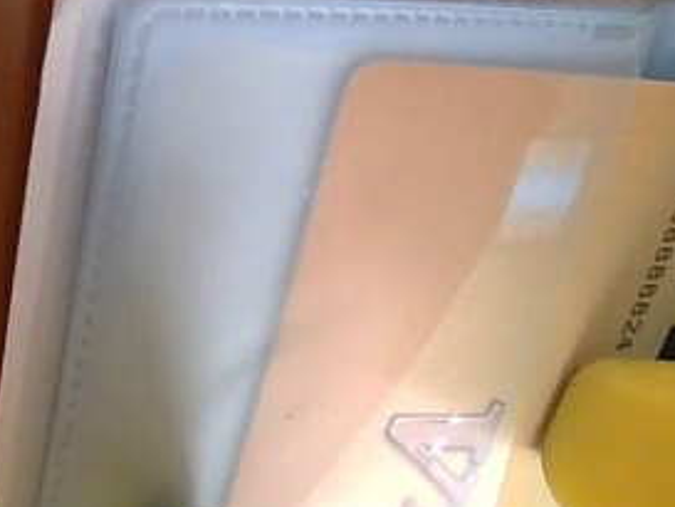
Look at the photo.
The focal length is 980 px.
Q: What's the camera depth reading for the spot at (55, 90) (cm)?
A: 6.9 centimeters.
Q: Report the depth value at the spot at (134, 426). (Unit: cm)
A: 8.6 centimeters.
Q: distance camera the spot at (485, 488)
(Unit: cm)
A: 11.5 centimeters.
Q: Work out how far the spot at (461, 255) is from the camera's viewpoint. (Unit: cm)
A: 9.7 centimeters.
